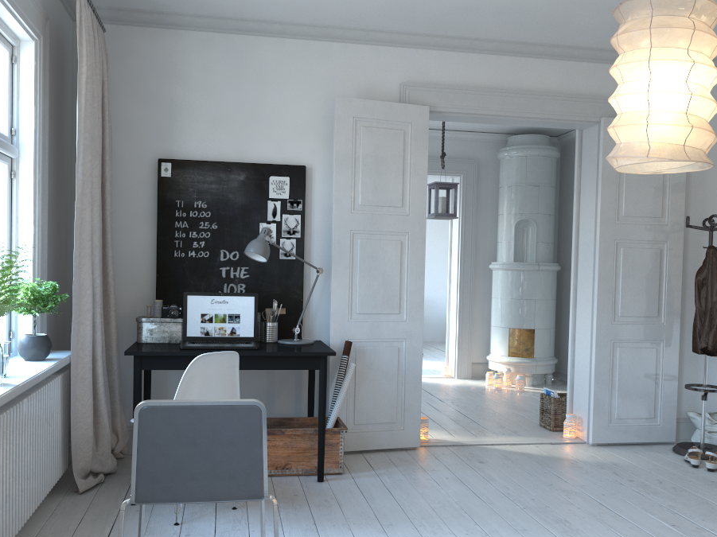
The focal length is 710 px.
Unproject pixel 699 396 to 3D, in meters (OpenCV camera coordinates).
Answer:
(2.56, 0.96, 5.31)

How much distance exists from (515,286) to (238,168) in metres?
4.02

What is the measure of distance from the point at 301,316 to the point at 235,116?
1388 mm

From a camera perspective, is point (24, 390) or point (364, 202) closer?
point (24, 390)

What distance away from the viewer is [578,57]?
5067 millimetres

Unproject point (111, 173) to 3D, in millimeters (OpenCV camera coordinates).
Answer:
(-1543, -597, 4411)

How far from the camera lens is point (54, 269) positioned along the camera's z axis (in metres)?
4.05

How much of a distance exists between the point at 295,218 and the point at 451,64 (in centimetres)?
153

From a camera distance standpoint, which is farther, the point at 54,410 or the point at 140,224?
the point at 140,224

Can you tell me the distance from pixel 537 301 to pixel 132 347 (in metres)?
4.86

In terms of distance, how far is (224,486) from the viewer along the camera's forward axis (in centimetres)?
235

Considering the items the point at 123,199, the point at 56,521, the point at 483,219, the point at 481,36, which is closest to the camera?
the point at 56,521

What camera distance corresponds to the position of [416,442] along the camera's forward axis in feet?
15.8

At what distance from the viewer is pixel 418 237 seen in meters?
4.81

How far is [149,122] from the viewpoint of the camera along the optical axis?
455 centimetres

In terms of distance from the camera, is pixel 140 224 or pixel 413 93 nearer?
pixel 140 224

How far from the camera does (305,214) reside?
4.74 m

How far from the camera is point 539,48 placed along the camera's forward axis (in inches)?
195

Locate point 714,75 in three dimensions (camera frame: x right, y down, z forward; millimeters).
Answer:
(1120, -606, 2262)

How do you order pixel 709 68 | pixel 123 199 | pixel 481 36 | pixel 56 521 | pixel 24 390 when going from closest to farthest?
pixel 709 68 < pixel 24 390 < pixel 56 521 < pixel 123 199 < pixel 481 36

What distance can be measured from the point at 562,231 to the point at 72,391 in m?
6.11

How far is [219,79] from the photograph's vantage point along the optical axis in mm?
4632

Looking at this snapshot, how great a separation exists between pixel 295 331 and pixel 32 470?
1790mm
